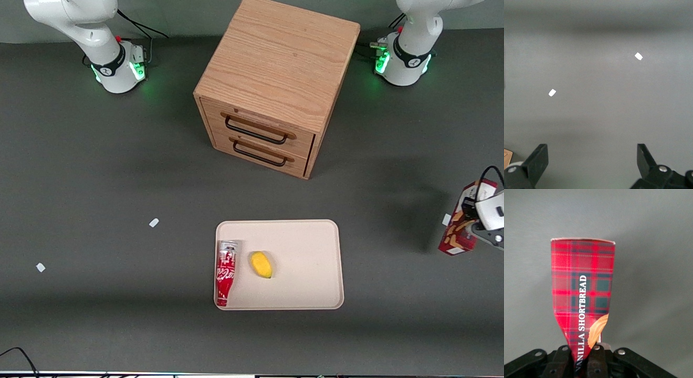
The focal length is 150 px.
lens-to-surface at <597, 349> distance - 0.113 m
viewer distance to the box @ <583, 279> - 0.100 m
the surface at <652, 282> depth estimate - 0.302 m
